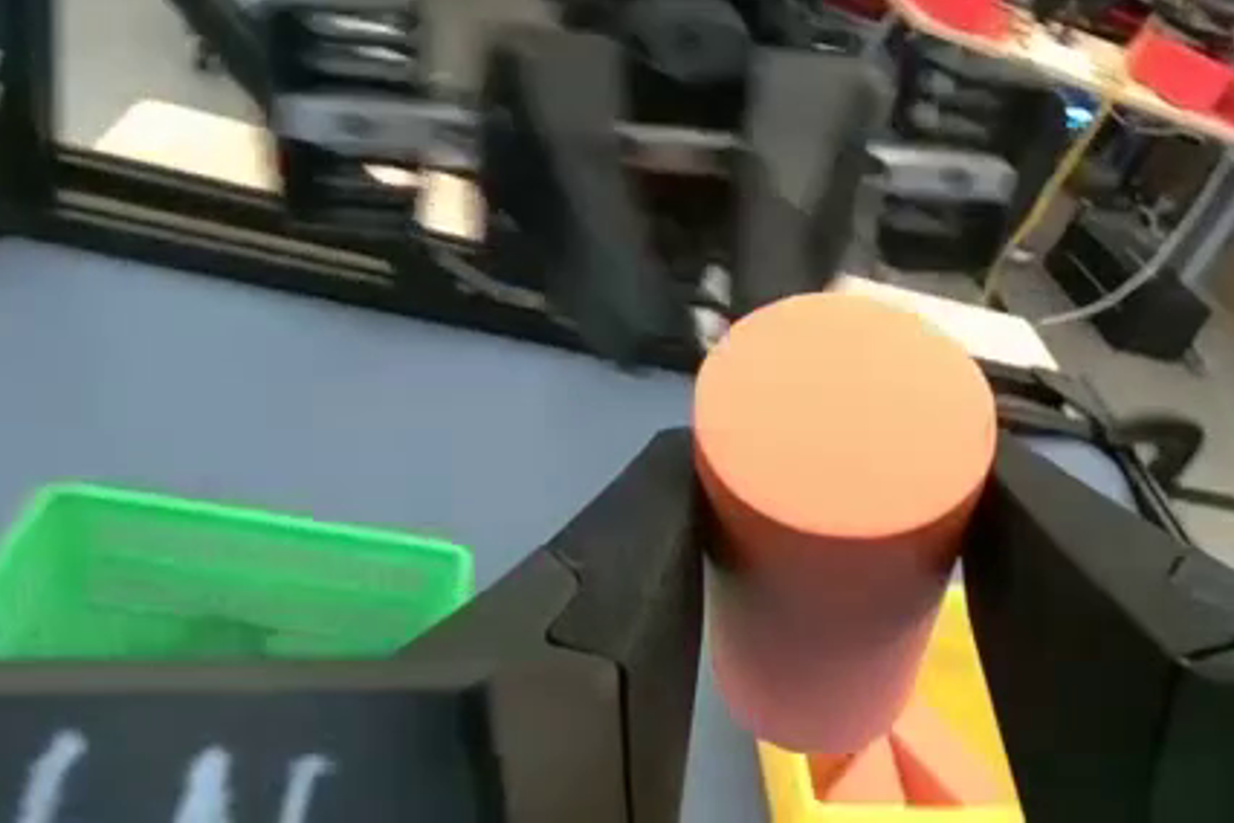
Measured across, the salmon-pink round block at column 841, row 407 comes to 1.0 inches.
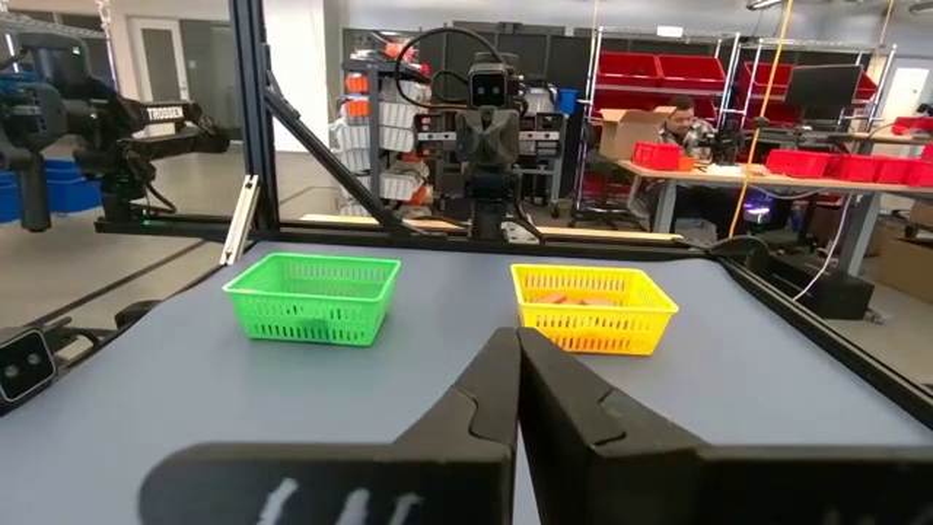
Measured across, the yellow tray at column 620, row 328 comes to 5.5 inches.
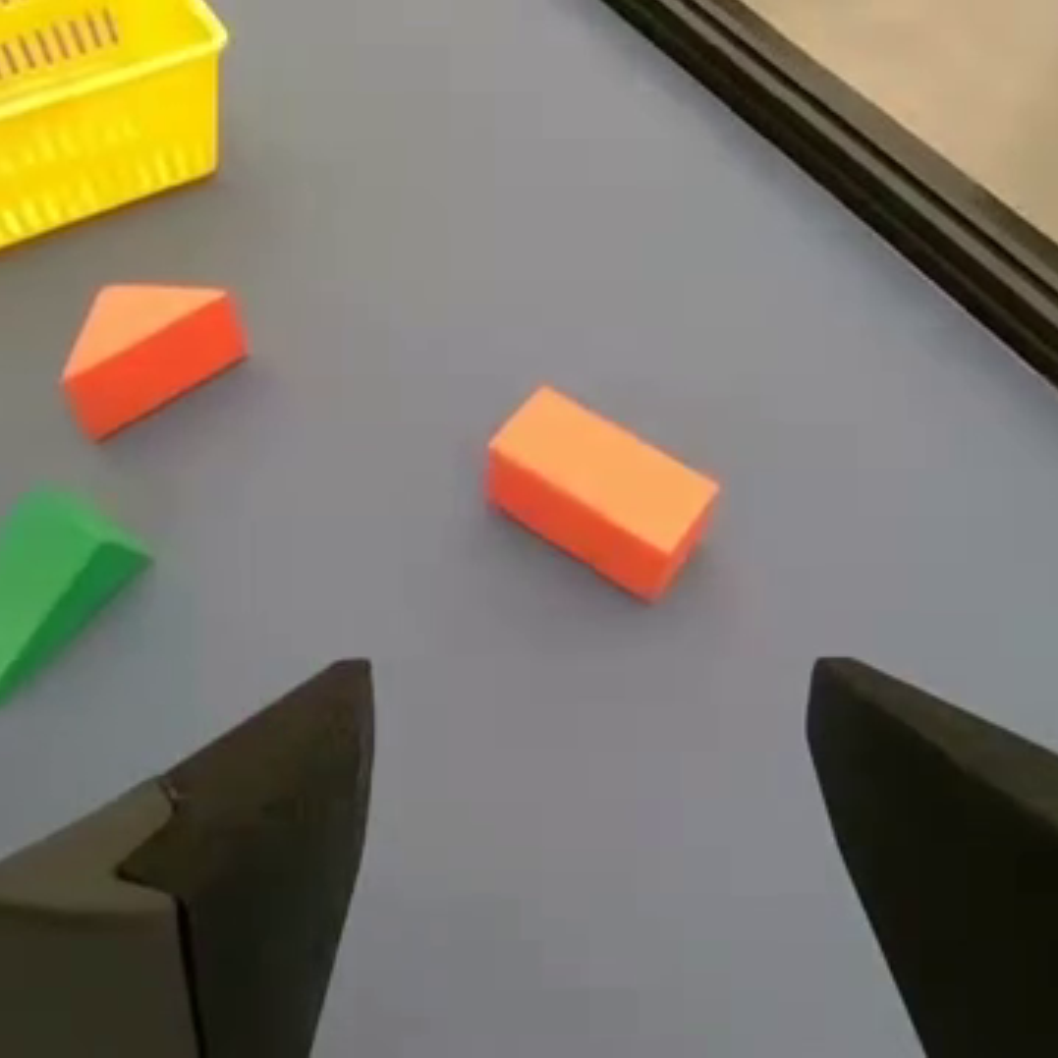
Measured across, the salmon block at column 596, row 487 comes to 1.5 inches.
